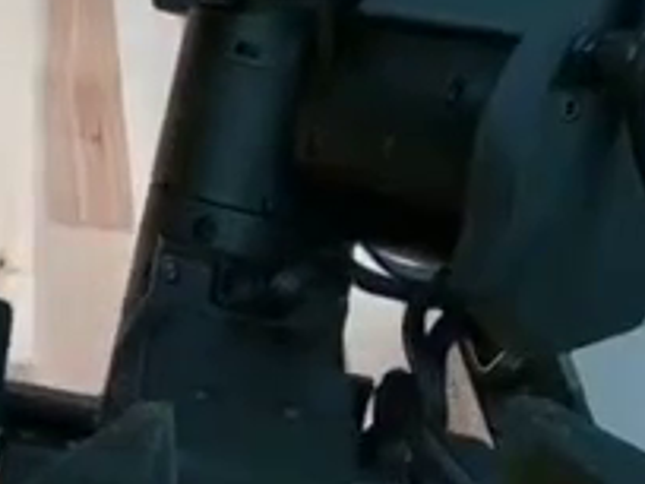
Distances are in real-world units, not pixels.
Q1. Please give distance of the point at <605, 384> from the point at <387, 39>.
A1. about 1761 mm

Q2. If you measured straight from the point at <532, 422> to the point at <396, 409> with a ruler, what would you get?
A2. about 151 mm

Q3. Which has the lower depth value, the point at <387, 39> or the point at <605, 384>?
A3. the point at <387, 39>

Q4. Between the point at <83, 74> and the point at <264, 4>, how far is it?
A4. about 301 mm

